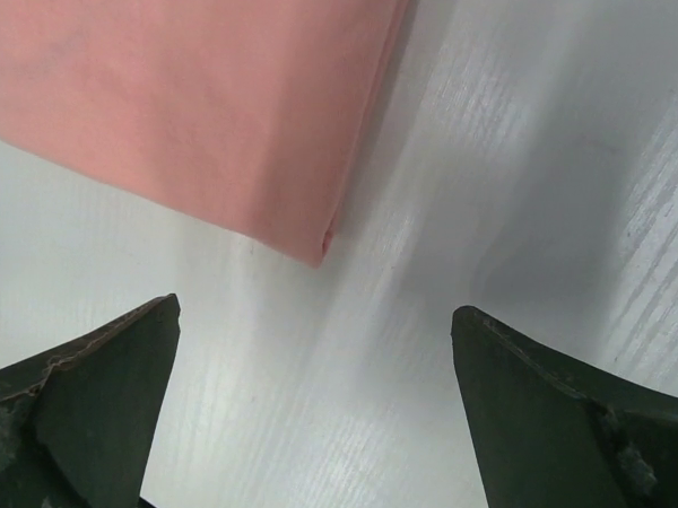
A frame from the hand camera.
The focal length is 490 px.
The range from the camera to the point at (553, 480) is 9 cm.
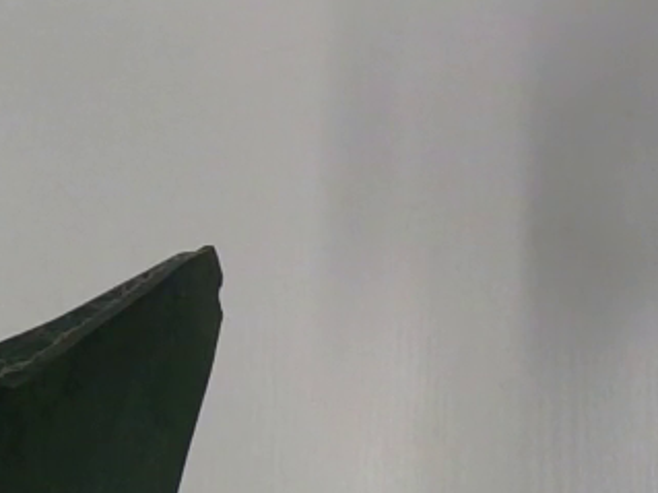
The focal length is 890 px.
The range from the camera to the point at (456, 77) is 27 cm.
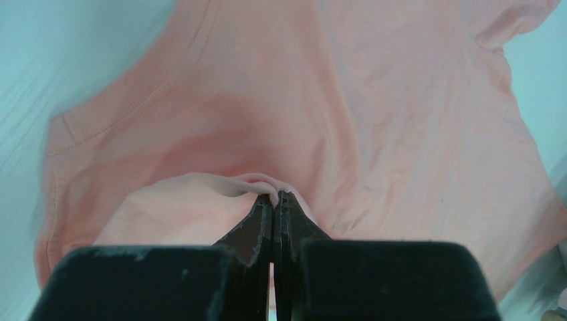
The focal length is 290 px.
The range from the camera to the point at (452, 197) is 35 cm.
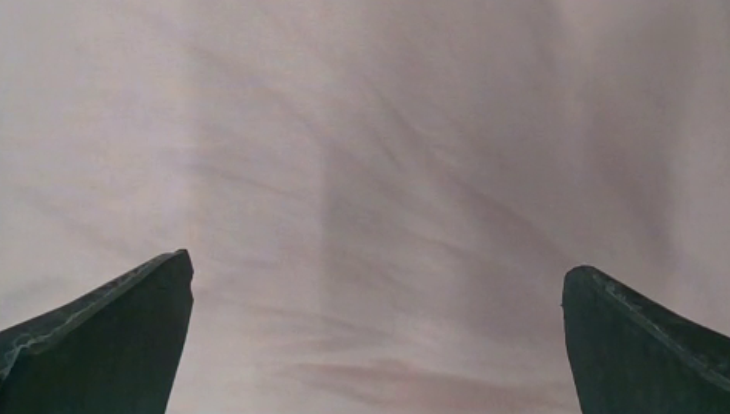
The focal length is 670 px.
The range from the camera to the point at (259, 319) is 24 cm.
